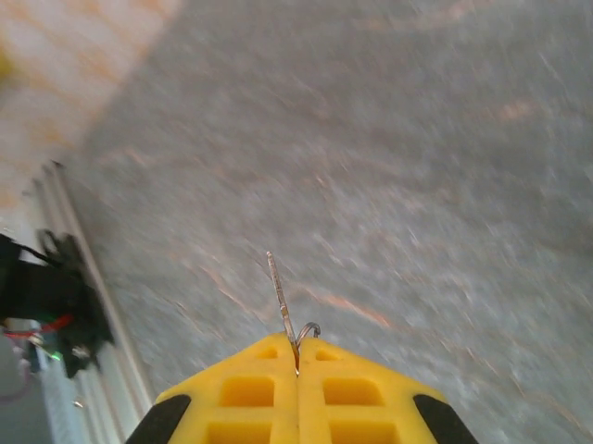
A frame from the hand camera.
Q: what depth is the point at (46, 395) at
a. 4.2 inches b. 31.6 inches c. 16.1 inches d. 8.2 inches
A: c. 16.1 inches
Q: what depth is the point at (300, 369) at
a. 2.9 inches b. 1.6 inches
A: a. 2.9 inches
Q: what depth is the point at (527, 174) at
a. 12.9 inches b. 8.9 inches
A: b. 8.9 inches
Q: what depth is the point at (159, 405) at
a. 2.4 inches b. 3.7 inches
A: a. 2.4 inches
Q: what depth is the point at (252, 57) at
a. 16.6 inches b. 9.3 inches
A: a. 16.6 inches
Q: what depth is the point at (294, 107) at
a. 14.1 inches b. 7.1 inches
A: a. 14.1 inches
